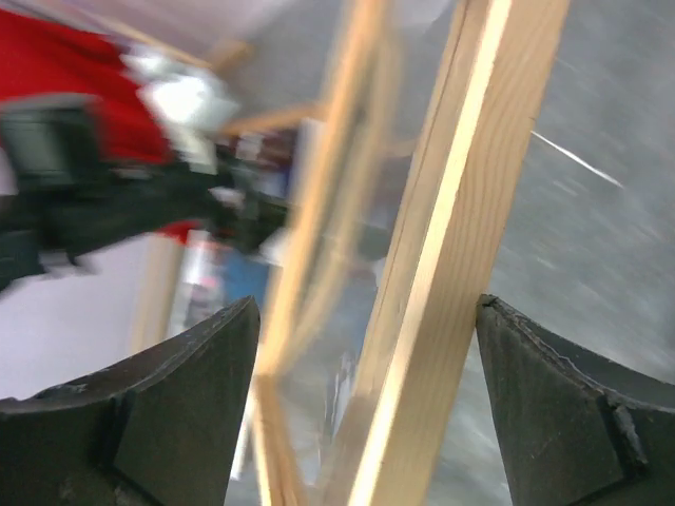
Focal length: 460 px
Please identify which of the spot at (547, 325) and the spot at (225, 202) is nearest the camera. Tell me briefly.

Going with the spot at (547, 325).

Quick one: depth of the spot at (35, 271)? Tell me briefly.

0.332m.

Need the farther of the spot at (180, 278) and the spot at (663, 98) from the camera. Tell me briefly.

Looks like the spot at (180, 278).

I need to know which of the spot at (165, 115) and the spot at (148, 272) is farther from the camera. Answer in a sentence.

The spot at (148, 272) is more distant.

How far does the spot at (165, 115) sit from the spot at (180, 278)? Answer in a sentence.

They're about 0.397m apart.

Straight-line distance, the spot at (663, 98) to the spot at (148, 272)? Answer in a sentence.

It's about 0.738m.

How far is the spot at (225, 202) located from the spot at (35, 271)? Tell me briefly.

Estimated: 0.146m.

